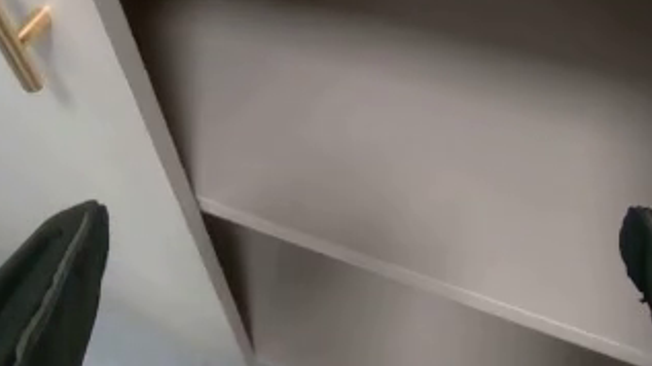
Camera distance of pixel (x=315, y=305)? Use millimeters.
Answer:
739 millimeters
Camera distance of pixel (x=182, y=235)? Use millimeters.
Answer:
497 millimeters
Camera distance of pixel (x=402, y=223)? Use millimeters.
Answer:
477 millimeters
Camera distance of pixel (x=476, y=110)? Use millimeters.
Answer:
539 millimeters
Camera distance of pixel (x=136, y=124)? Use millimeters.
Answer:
394 millimeters
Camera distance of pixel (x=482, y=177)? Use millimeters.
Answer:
498 millimeters
